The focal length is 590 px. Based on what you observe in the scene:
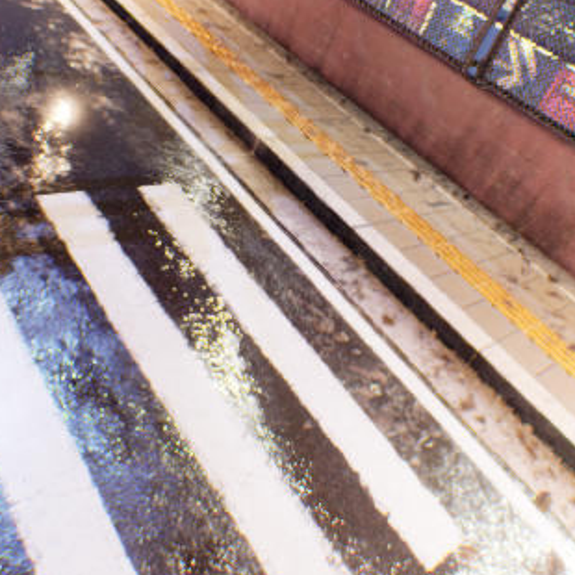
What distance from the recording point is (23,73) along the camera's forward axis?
5.24m

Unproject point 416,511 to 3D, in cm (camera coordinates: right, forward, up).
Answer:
(69, 334, -114)

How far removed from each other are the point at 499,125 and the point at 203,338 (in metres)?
3.86

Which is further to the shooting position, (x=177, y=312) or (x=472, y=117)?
(x=472, y=117)

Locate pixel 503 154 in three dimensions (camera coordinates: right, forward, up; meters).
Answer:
(2.19, 5.77, 1.35)

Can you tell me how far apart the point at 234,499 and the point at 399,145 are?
15.3 feet

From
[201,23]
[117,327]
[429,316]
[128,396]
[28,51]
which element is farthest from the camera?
[201,23]

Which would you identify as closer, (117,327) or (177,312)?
(117,327)

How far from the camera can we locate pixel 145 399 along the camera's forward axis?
10.6 ft

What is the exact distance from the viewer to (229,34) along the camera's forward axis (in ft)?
24.6

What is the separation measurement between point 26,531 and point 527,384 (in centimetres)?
308

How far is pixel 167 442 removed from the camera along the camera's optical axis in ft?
10.2

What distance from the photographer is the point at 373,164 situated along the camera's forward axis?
5.98 meters

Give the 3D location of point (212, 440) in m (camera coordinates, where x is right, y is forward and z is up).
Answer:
(-0.37, 3.21, -0.74)

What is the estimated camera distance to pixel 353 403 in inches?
147

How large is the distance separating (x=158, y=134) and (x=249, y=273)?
1.86 m

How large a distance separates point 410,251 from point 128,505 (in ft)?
9.76

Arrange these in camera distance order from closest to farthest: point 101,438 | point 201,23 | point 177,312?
point 101,438
point 177,312
point 201,23

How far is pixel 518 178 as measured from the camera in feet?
18.7

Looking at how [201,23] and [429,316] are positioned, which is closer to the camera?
[429,316]

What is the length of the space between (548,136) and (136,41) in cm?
469

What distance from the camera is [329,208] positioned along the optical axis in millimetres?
5007

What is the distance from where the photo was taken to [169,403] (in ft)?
10.7
